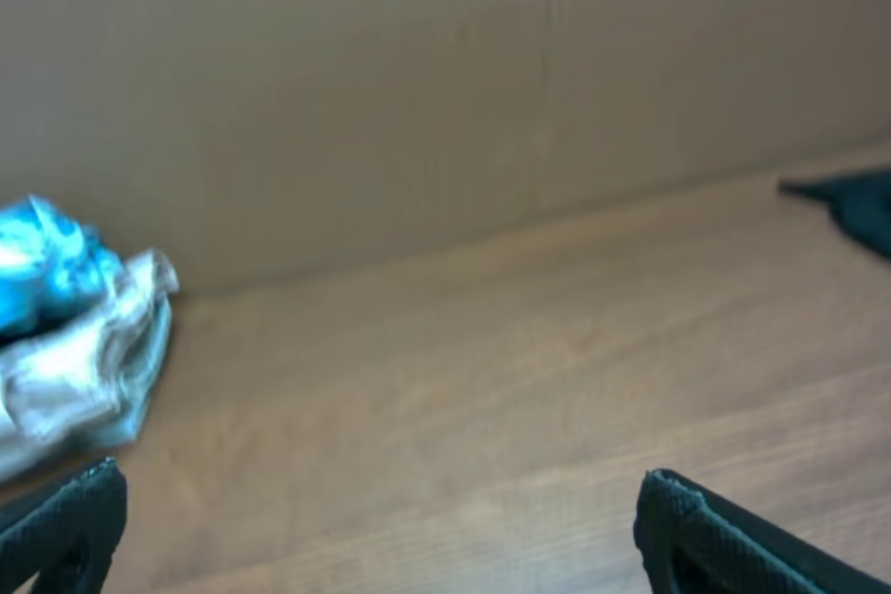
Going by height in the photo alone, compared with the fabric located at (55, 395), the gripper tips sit lower.
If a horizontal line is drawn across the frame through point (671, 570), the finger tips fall above it.
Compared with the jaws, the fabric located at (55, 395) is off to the left.
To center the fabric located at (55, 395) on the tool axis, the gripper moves 0.231 meters to the left and 0.153 meters down.
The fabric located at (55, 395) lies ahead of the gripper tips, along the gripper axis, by 0.233 meters.
